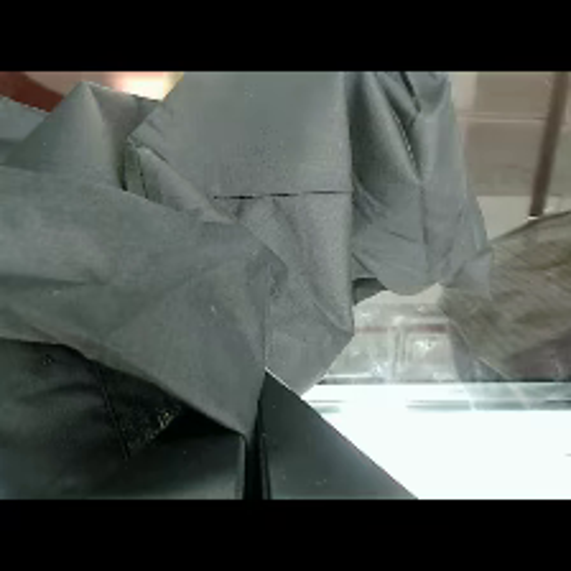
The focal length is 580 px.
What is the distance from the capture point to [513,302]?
37.5cm

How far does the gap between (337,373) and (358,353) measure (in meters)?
0.019

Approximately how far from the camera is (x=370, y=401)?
394 millimetres

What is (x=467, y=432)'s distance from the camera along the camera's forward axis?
1.310ft

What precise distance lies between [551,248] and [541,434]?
0.430 feet

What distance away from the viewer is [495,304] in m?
0.376

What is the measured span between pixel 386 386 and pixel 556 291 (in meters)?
0.122

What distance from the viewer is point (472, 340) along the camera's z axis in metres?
0.385

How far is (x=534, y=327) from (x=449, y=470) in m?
0.110

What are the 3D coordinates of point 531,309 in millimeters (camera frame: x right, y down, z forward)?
(182, -5, 377)

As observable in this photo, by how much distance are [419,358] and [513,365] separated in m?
0.063

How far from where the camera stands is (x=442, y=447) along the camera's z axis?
1.304 feet

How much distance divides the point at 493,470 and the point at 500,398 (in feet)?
0.160

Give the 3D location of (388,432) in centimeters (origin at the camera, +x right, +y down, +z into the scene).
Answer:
(9.6, 7.8, 39.6)

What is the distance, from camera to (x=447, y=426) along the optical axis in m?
0.398

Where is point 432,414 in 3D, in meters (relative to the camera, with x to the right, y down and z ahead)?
(0.125, 0.066, 0.397)

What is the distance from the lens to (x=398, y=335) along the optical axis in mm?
385

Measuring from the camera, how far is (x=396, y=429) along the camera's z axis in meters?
0.396
